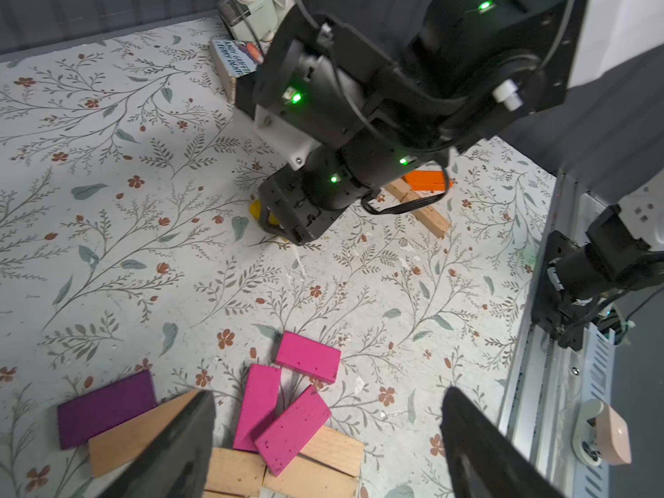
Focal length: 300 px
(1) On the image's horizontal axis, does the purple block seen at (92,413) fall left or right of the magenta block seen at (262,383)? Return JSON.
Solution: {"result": "left"}
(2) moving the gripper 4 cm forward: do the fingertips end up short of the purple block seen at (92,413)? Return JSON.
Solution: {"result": true}
